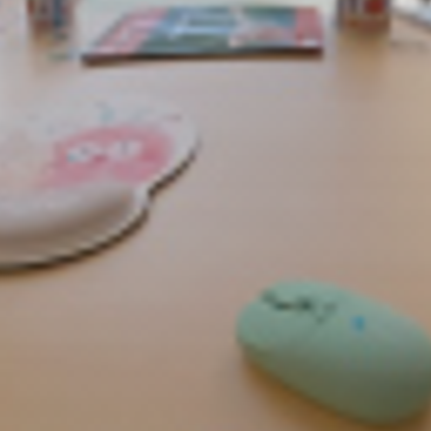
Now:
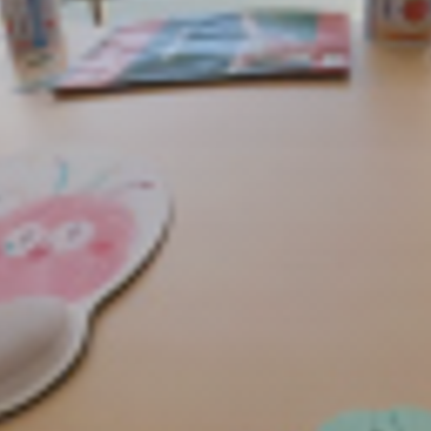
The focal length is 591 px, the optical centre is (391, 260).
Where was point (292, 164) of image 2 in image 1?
[284, 109]
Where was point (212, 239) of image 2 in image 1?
[230, 151]
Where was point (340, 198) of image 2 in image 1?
[320, 130]
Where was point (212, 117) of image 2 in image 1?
[218, 79]
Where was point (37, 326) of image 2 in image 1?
[111, 195]
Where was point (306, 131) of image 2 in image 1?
[292, 89]
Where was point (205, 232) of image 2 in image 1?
[224, 148]
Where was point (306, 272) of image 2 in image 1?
[299, 171]
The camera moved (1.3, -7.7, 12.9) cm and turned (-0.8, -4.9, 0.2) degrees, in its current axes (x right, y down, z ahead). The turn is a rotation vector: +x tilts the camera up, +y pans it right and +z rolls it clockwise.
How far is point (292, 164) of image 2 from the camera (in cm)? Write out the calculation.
Match in image 1: (284, 109)
Lens distortion: too large to triangulate
Depth by eye ≈ 37.4 cm
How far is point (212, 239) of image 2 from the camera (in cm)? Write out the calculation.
Match in image 1: (230, 151)
Lens distortion: too large to triangulate
Depth by eye ≈ 31.3 cm
